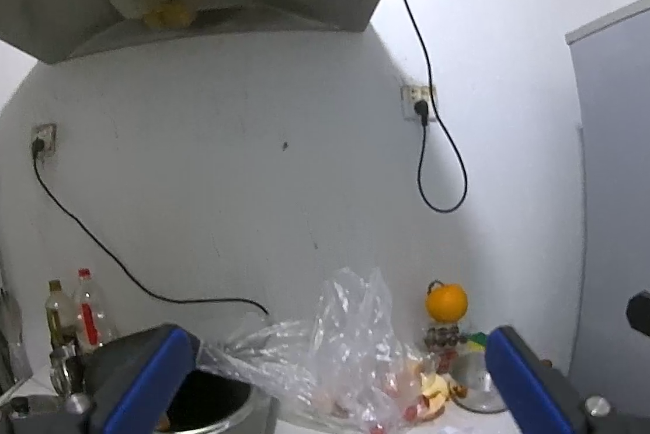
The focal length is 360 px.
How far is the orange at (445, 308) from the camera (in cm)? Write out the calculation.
True size ≈ 8.6 cm
Edges: (443, 322), (450, 284)
Apparent size = √((450 - 443)² + (322 - 284)²) = 39 px
Depth = focal length · true size / apparent size = 360 · 8.6 / 39 = 79.4 cm
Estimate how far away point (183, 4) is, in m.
0.570
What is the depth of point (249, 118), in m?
0.789
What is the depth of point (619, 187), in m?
0.589
